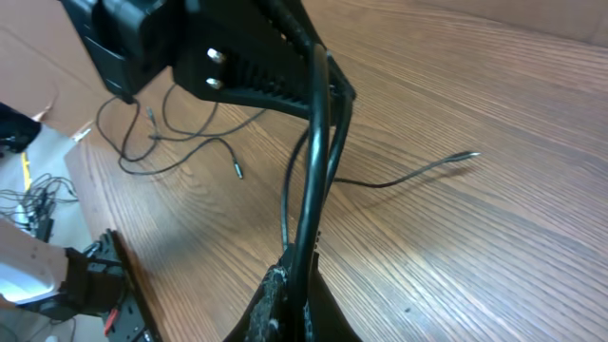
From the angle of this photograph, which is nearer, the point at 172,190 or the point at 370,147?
the point at 370,147

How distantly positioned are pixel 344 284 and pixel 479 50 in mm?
420

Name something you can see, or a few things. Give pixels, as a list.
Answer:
- cable (313, 151)

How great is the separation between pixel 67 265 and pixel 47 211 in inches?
89.29

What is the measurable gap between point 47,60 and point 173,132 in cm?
36.5

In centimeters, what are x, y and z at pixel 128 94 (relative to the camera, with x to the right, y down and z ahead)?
(-7.9, -3.4, 14.0)

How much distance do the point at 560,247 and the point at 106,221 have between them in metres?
0.79

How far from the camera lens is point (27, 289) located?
0.39 m

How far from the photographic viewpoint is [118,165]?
0.75m

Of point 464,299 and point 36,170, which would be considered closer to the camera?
point 464,299

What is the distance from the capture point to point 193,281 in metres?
0.52

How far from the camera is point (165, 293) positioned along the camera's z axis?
528 millimetres

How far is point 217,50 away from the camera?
129mm

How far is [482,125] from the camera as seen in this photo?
1.428 feet

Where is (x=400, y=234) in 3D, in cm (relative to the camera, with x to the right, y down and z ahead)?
(13.4, 8.7, 41.6)

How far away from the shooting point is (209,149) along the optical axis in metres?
0.64

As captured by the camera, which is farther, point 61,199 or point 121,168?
point 61,199

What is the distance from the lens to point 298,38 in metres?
0.13
